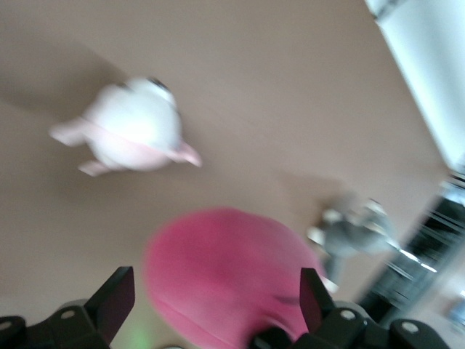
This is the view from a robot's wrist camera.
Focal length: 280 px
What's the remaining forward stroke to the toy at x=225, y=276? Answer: 0.028 meters
